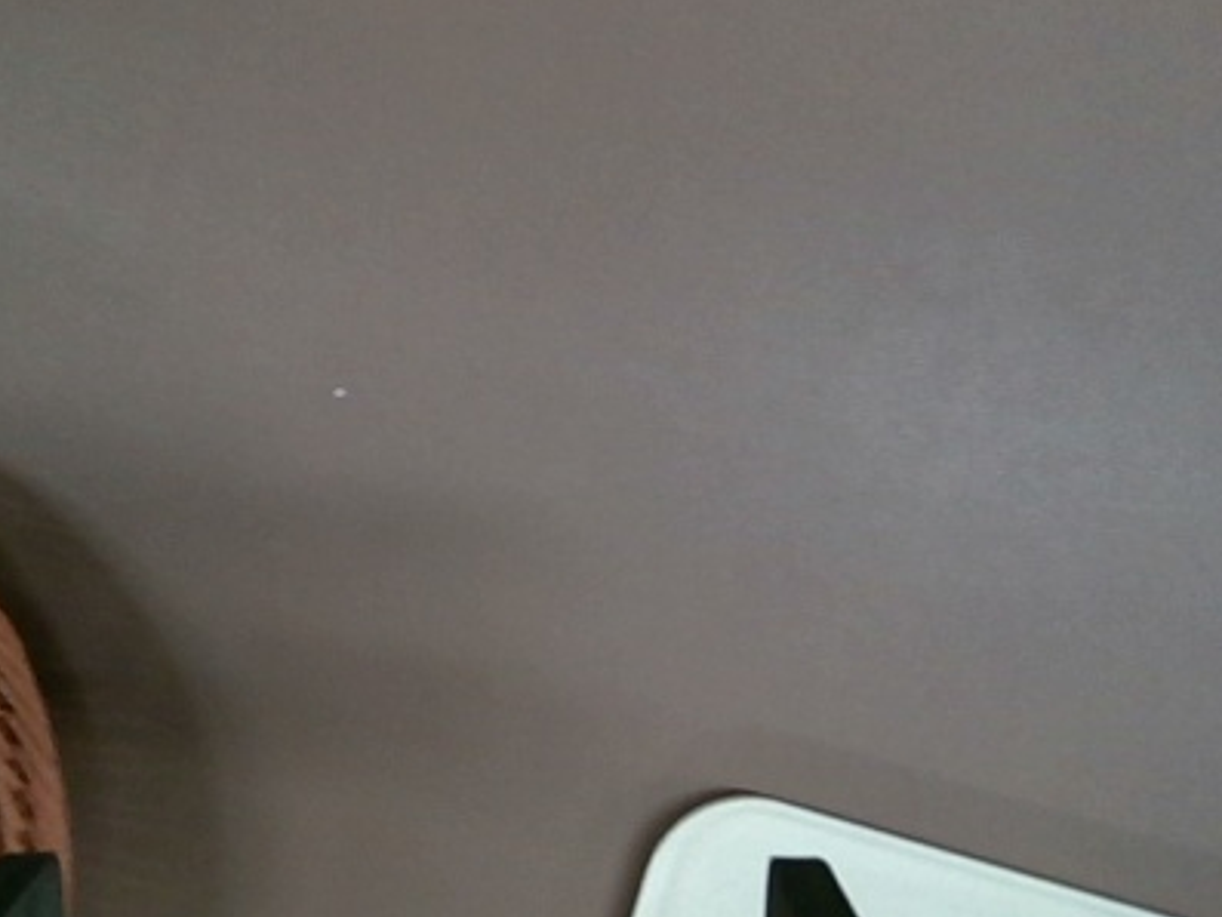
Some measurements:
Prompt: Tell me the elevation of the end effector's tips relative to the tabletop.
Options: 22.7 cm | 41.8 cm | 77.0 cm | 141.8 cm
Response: 22.7 cm

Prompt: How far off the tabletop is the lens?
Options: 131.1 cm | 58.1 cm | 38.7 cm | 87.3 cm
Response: 38.7 cm

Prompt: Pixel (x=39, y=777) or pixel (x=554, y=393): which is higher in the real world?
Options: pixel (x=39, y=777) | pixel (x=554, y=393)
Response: pixel (x=39, y=777)

